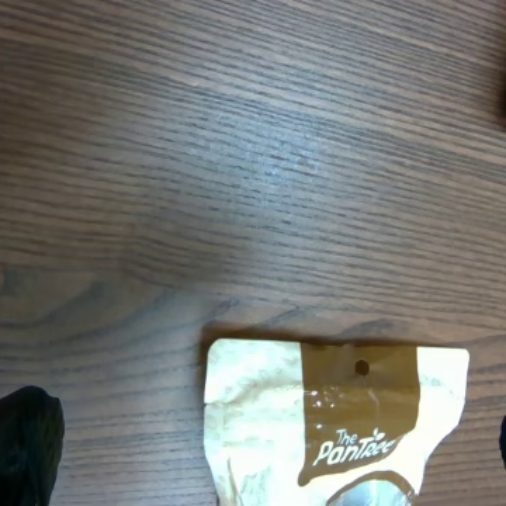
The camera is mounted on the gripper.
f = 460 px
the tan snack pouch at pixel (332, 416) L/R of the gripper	Right
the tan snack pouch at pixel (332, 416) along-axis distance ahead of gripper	8.2 centimetres
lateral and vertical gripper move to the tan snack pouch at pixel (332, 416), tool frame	Right by 2.6 centimetres and down by 8.5 centimetres
